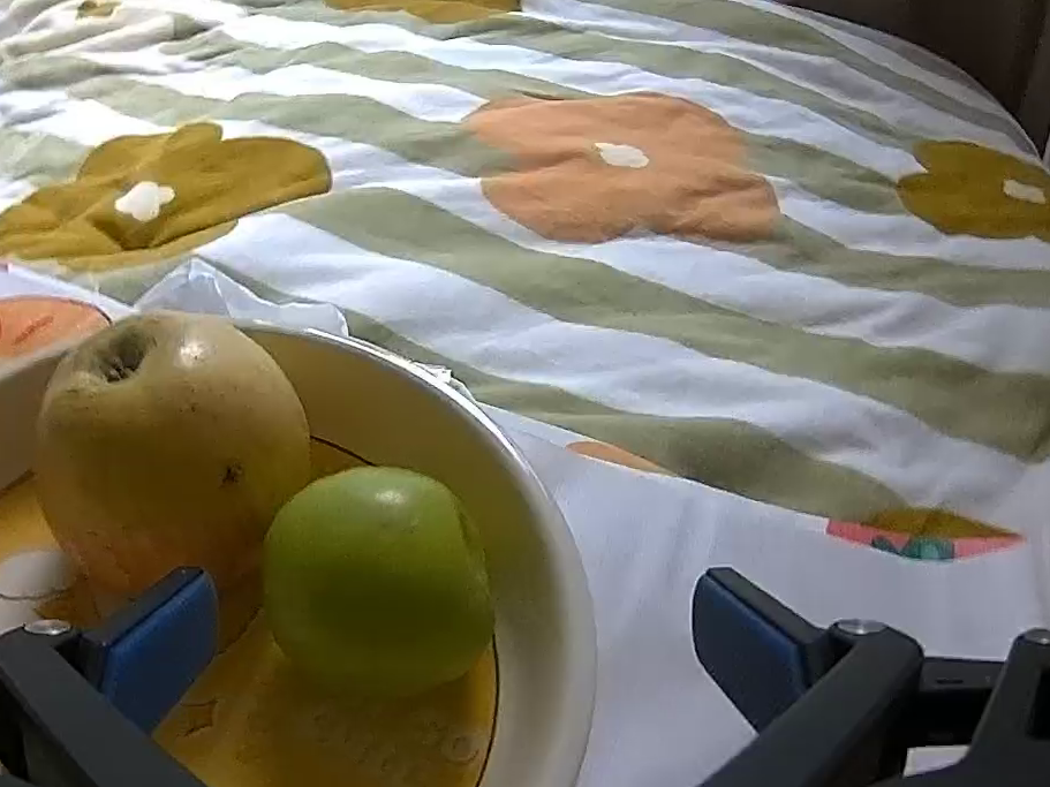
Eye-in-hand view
Operator: Which one, the bigger yellow-green apple seen at column 172, row 452 or the green apple seen at column 379, row 580, is not the rightmost of the two?
Robot: the bigger yellow-green apple
Operator: Taking horizontal pixel position as a number rising toward the right, does the bigger yellow-green apple seen at column 172, row 452 score lower than the green apple seen at column 379, row 580?
Robot: yes
Operator: If the picture were flipped upside down, would the bigger yellow-green apple seen at column 172, row 452 be below the green apple seen at column 379, row 580?
Robot: yes
